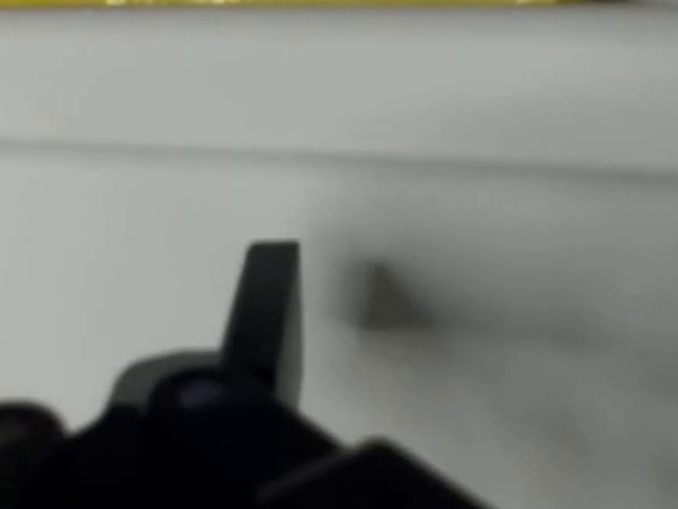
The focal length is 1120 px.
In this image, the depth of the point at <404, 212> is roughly 15.8 cm.
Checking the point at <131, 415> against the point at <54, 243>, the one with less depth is the point at <131, 415>.
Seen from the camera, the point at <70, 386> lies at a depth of 18.2 cm.
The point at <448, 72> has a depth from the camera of 15.3 cm.
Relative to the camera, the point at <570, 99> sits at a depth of 14.7 cm.
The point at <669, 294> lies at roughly 14.7 cm from the camera.
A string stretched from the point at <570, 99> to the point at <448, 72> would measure 1.7 cm.
